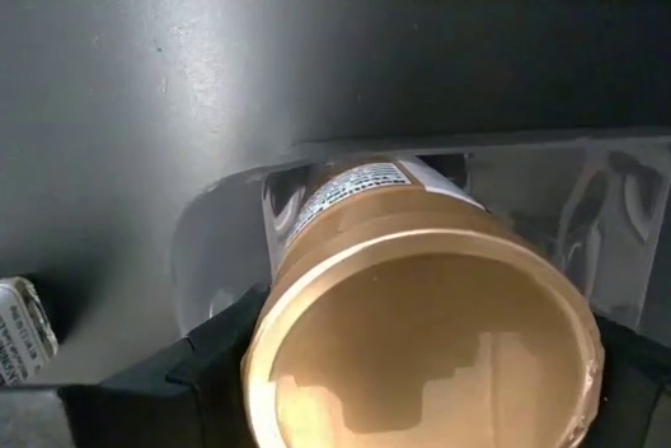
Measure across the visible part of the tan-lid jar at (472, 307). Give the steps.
Actual size ≈ 5.6 cm
Edges: (263, 307), (589, 307)
Size in the image = 589 − 263 = 326 px
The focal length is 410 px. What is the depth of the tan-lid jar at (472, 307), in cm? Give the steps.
Distance = focal length × actual size ÷ size in the image = 410 × 5.6 ÷ 326 = 7.0 cm
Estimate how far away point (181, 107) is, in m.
0.164
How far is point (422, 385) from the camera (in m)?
0.073
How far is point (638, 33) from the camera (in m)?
0.167
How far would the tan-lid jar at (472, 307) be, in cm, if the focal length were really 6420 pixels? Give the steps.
Distance = focal length × actual size ÷ size in the image = 6420 × 5.6 ÷ 326 = 110.3 cm
